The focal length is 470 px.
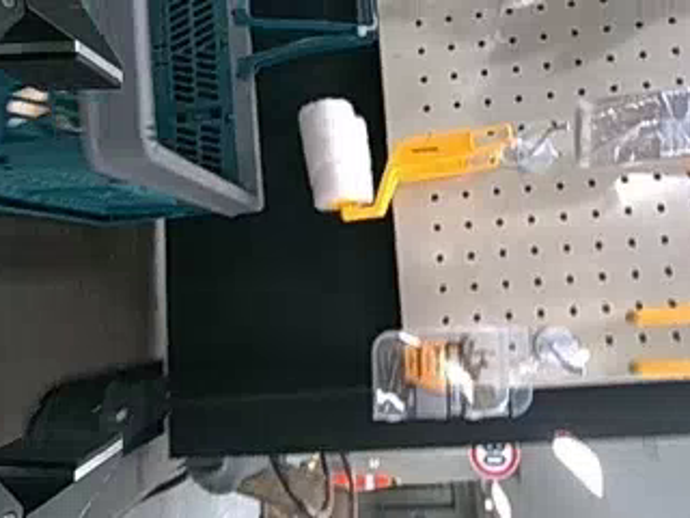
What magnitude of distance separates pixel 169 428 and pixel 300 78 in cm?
41.6

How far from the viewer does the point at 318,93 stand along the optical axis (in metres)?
0.519

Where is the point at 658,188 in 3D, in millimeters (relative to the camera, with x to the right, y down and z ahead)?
(287, -64, 424)

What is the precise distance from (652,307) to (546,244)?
0.107m

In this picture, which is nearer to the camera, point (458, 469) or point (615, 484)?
point (615, 484)

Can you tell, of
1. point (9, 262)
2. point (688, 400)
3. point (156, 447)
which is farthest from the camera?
point (156, 447)

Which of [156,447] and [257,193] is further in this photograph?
[156,447]

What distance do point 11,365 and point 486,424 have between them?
1.357 ft

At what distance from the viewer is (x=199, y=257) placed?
0.525 m

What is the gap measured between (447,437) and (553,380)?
0.129 m

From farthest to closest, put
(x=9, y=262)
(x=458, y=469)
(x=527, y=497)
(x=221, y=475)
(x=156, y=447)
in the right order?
(x=458, y=469) → (x=527, y=497) → (x=221, y=475) → (x=156, y=447) → (x=9, y=262)

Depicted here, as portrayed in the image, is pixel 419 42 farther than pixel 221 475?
No

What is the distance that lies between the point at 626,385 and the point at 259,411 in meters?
0.373

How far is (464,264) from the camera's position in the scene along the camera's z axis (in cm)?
43.9

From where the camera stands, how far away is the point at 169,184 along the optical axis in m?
0.269

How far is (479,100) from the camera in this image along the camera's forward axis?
445mm

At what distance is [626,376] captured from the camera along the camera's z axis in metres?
0.413

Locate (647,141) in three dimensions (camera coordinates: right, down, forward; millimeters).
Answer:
(225, -87, 343)

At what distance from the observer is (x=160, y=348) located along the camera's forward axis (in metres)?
0.523

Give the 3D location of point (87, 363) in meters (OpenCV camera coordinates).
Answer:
(-0.220, 0.089, 0.398)

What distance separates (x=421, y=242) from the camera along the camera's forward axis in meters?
0.445

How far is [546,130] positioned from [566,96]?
1.48 inches

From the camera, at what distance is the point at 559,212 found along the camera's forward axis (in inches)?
17.00
